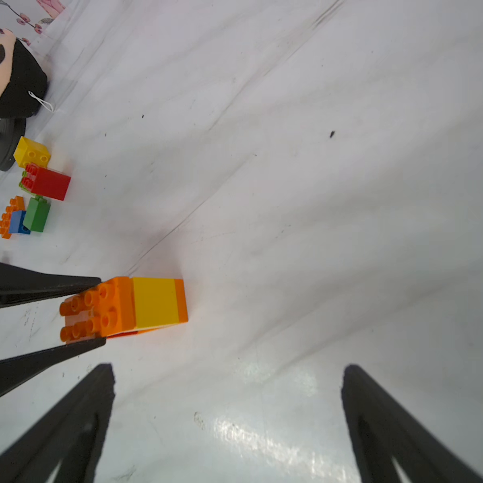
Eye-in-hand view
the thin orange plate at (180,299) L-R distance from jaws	3.7 centimeters to the left
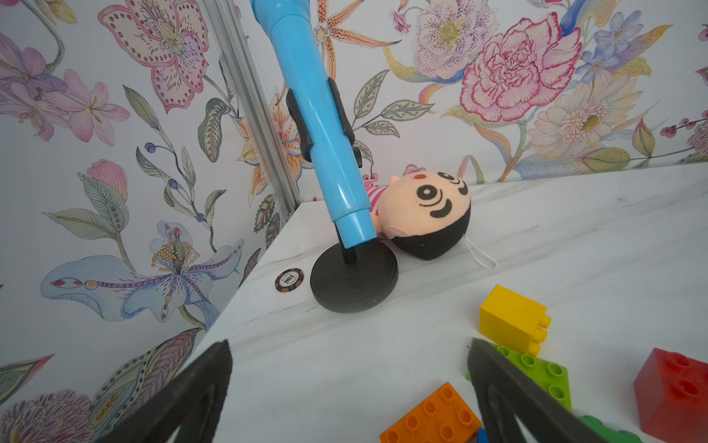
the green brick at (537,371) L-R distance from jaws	13.5 centimeters to the right
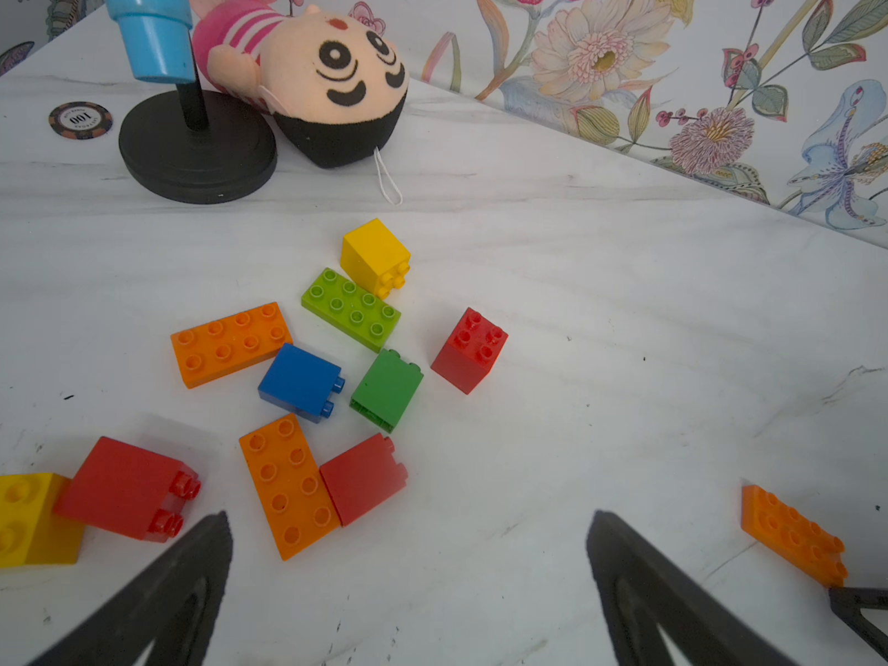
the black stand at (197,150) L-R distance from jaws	16.1 centimeters to the left
